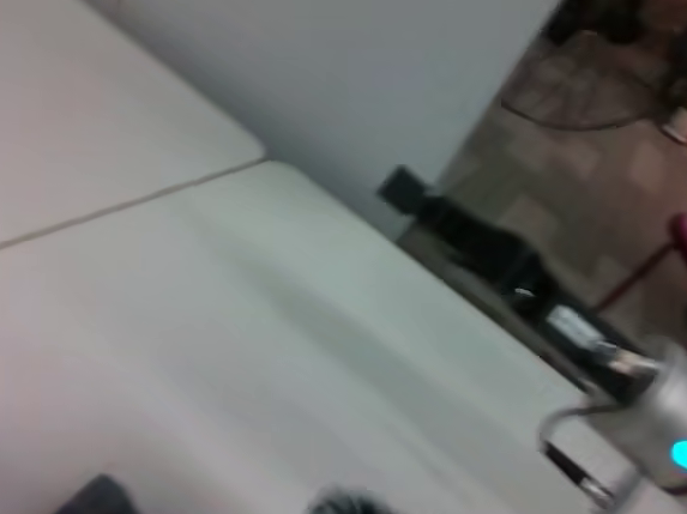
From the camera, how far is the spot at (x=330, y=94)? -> Around 70.9 cm.
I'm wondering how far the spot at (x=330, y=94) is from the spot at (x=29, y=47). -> Around 26.7 cm.
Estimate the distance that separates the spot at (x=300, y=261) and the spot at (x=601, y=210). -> Around 220.3 cm.
